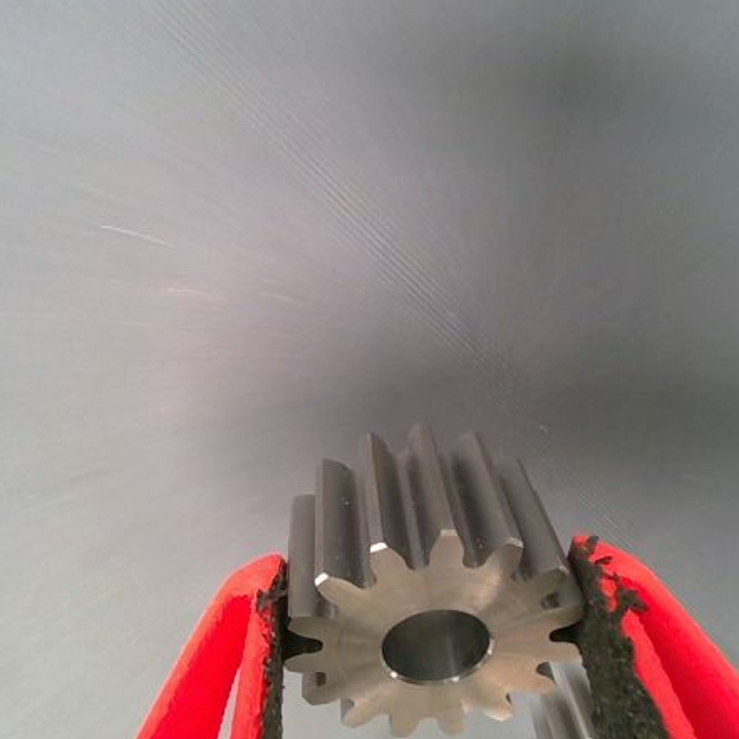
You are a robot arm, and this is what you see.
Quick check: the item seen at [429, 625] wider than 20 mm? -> Yes
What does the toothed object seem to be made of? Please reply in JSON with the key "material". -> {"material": "metal"}
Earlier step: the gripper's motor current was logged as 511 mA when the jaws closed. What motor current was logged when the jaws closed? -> The motor current logged when the jaws closed was 511 mA.
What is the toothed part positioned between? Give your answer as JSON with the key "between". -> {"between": "the two red gripper fingers"}
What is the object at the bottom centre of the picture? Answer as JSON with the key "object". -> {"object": "gear"}
